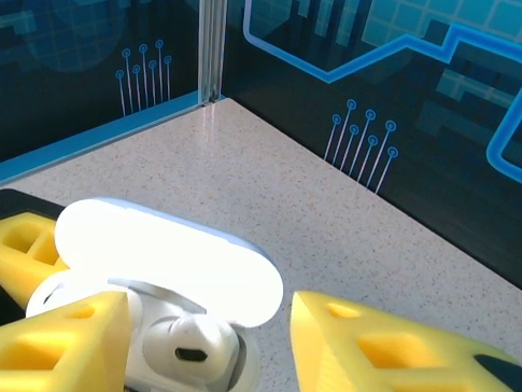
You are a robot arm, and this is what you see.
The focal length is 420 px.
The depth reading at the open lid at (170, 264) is 0.11 m.
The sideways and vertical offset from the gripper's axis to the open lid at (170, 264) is 0.01 m to the left and 0.00 m up.
